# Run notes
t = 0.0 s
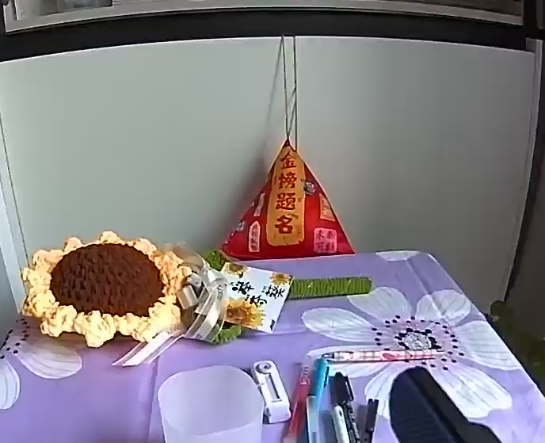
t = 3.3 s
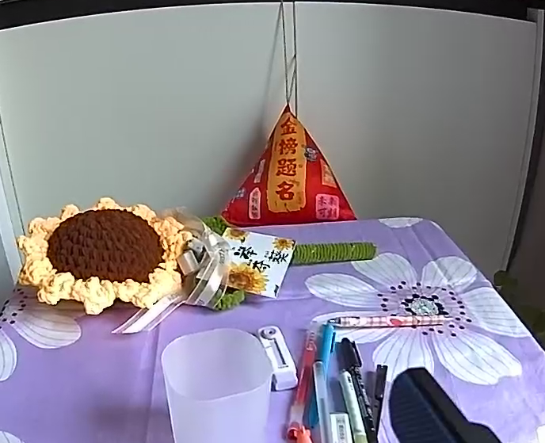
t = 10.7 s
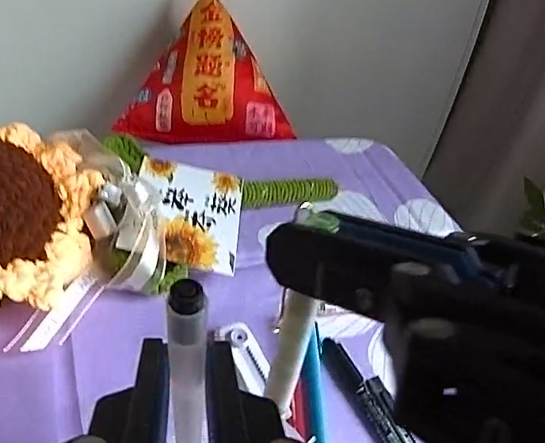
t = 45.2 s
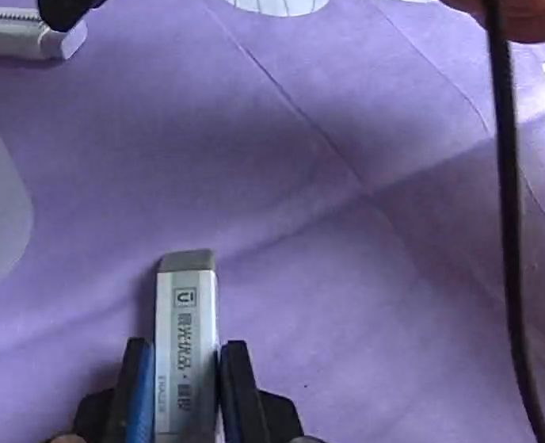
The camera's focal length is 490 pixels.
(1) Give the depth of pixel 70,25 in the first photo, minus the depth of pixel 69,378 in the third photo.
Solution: 44.8 centimetres
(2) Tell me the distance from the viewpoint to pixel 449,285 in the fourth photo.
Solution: ~14.9 centimetres
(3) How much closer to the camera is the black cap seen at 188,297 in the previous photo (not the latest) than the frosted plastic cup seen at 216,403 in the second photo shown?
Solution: 18.4 centimetres
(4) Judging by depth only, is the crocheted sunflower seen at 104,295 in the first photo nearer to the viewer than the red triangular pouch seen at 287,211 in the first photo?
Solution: yes
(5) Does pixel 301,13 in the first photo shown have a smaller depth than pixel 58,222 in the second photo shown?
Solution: no
